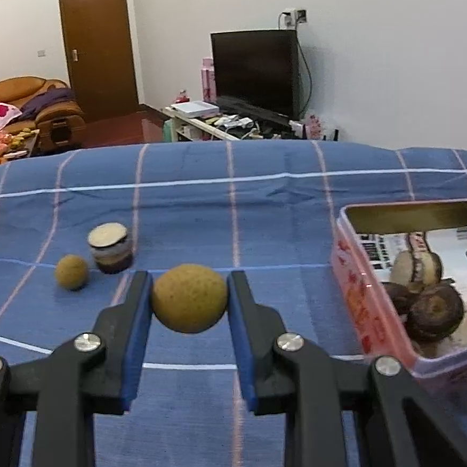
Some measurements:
After a horizontal flip (left swapped with right), which half of the image would the small fruit seen at (x=72, y=271) be in, right or left?

right

If you pull the small fruit seen at (x=72, y=271) toward the centre of the photo, on which side of it are you, left or right?

right

